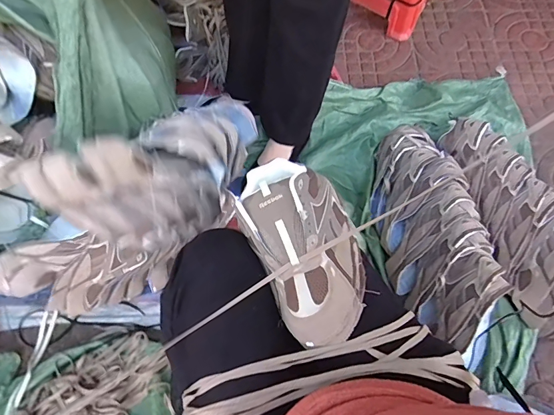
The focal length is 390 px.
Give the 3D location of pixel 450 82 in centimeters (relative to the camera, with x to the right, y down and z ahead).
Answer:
(47.2, -34.2, 106.1)

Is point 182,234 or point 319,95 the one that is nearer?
point 182,234

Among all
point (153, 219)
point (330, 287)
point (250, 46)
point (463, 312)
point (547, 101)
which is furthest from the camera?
point (547, 101)

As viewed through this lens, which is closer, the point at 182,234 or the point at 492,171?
the point at 182,234

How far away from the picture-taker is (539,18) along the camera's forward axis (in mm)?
1174

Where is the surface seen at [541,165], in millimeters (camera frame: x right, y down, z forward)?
(678, -108, 998)

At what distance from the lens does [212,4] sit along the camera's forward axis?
1066 millimetres

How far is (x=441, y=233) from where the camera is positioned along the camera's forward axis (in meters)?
0.779

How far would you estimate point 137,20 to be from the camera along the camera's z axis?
2.487 feet

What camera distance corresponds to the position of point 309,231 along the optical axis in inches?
20.03

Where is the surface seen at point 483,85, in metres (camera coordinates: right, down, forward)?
(0.576, -0.341, 1.087)

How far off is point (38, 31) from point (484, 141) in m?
0.907

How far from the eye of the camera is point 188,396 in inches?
18.52

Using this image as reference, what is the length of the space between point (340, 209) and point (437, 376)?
0.242 metres

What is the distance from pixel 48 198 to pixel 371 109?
81.7cm

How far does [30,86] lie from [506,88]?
1.156m

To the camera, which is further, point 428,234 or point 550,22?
point 550,22

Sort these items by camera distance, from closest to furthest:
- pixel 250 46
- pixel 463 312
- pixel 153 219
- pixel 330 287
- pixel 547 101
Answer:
pixel 330 287
pixel 153 219
pixel 463 312
pixel 250 46
pixel 547 101

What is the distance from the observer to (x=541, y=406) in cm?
67.9

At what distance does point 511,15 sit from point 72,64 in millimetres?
1230

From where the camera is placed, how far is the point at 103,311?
2.817ft

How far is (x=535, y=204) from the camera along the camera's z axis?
80.4 centimetres

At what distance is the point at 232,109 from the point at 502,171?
60.0cm
